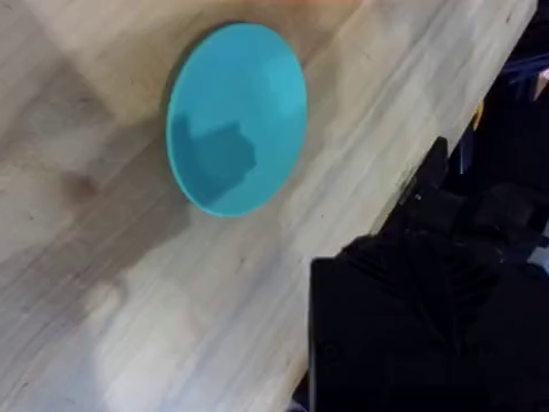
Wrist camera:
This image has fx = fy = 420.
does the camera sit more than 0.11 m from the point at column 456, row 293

yep

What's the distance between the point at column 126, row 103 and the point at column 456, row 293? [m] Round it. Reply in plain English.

Straight-line distance, the point at column 126, row 103 to the point at column 456, row 293: 0.17 m.

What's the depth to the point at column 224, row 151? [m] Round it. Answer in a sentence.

The z-distance from the camera to the point at column 224, row 151 is 0.25 m.

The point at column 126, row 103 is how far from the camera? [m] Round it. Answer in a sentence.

Along the camera's viewing axis, the point at column 126, row 103 is 0.20 m out.

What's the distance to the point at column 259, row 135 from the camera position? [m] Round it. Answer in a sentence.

In camera coordinates, the point at column 259, row 135 has a depth of 0.27 m.

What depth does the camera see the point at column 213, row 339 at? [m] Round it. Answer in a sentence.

The camera is separated from the point at column 213, row 339 by 0.30 m.

